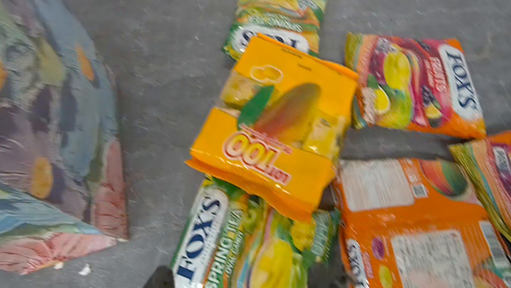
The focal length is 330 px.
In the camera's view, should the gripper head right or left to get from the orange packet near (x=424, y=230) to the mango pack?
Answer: Left.
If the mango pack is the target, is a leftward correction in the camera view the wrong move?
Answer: Yes.
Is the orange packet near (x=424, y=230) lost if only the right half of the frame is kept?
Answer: No.
